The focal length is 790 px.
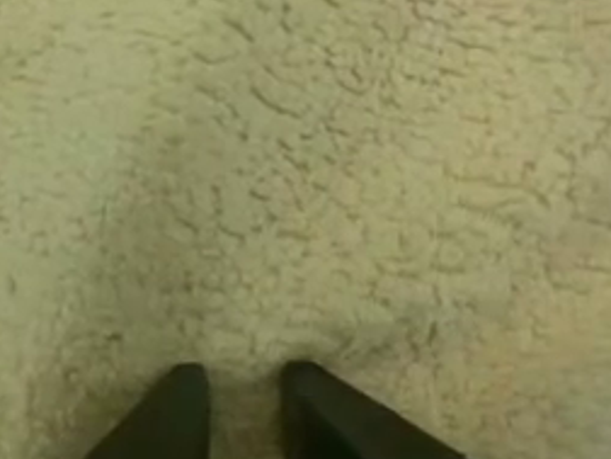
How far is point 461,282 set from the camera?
0.105 metres

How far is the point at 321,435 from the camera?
0.286 feet

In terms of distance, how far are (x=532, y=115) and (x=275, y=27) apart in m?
0.036

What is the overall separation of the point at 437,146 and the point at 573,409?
1.48 inches

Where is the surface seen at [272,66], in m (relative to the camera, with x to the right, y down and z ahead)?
(-0.005, -0.022, 0.108)

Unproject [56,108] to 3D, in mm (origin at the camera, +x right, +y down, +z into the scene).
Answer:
(-34, -17, 104)

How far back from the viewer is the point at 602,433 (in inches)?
4.22

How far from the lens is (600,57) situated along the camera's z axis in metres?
0.113

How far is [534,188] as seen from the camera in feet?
0.350

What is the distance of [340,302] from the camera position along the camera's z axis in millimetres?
104

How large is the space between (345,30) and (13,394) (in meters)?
0.066

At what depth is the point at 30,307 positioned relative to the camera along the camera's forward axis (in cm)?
10.2

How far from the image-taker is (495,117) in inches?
4.33

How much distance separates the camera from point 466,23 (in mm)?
111

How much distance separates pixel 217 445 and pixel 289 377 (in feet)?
0.046

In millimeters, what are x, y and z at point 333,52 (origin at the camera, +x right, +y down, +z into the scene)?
(3, -24, 109)

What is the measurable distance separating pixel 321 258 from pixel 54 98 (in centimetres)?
4.2

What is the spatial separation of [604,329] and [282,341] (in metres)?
0.041
